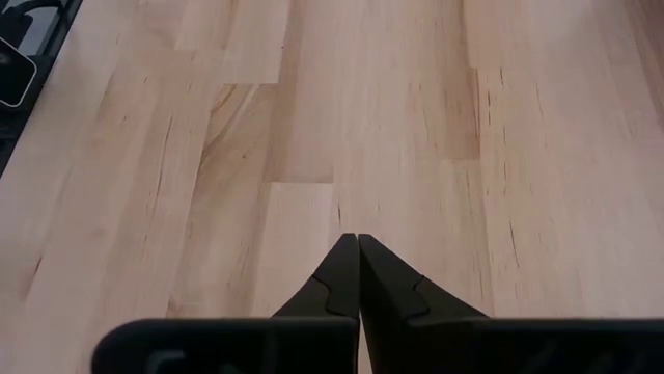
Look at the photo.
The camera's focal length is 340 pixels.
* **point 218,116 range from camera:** 245 millimeters
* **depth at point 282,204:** 215 millimeters
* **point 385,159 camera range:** 220 millimeters
